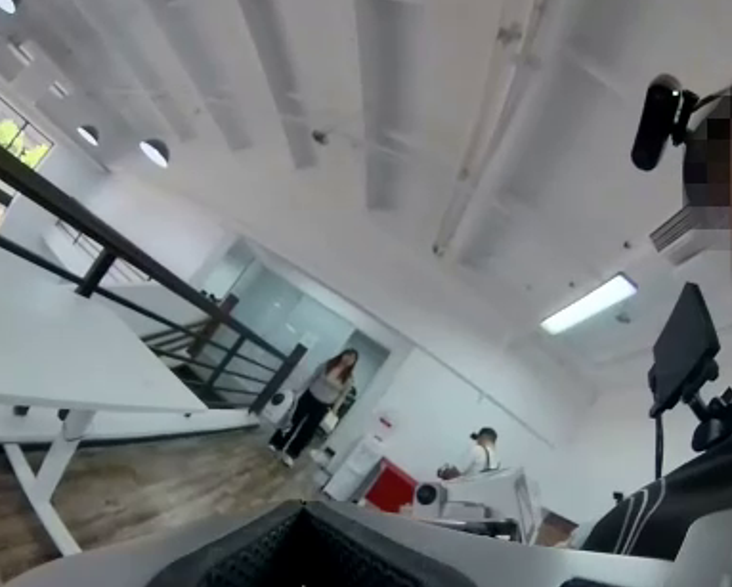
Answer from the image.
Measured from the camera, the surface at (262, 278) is 6.19 m away.
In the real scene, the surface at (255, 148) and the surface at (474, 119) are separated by 4.33 m, point to point.
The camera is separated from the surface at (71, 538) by 0.41 m.
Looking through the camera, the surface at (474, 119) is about 2.46 m away.
